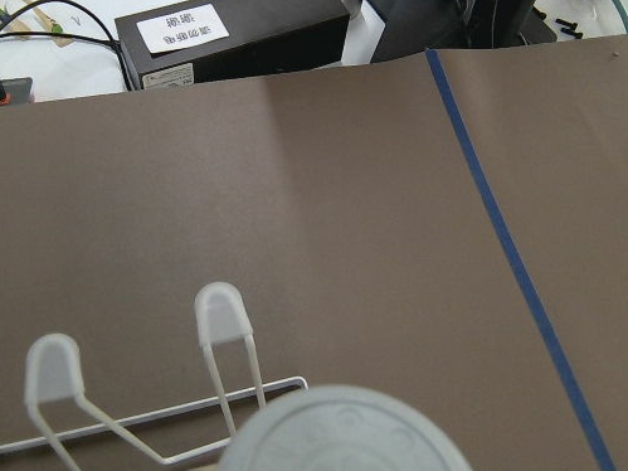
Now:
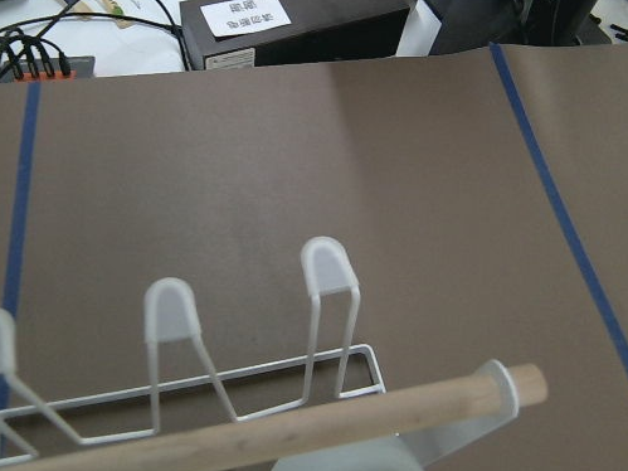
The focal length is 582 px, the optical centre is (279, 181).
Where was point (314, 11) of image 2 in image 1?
[252, 22]
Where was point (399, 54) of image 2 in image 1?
[340, 62]
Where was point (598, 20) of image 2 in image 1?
[543, 15]
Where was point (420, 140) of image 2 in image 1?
[356, 152]
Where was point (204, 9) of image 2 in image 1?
[140, 25]
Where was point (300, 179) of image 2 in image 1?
[232, 199]
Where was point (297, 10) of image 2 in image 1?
[235, 22]
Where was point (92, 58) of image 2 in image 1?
[29, 79]
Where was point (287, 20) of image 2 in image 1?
[225, 33]
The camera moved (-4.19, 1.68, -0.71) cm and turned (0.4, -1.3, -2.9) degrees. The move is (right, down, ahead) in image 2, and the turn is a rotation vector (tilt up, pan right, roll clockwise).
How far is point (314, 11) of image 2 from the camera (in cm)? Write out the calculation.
In image 1: (252, 22)
Lens distortion: small
Without the rotation = (252, 22) rotated by (-0.4, 1.3, 2.9) degrees = (273, 26)
Shift in x = 273 − 314 = -41 px
Pixels from centre = 273 − 279 = -6 px
Depth = (focal length × move right − pixels from centre × move ahead) / shift = (582 × (-4.19) − (-6) × (-0.71)) / (-41) = (-2438.58 − 4.26) / (-41) = -2442.84 / (-41) = 59.6 cm
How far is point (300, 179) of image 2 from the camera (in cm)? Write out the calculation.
In image 1: (232, 199)
Lens distortion: small
Without the rotation = (232, 199) rotated by (-0.4, 1.3, 2.9) degrees = (244, 201)
Shift in x = 244 − 300 = -56 px
Pixels from centre = 244 − 279 = -35 px
Depth = (focal length × move right − pixels from centre × move ahead) / shift = (582 × (-4.19) − (-35) × (-0.71)) / (-56) = (-2438.58 − 24.85) / (-56) = -2463.43 / (-56) = 44.0 cm
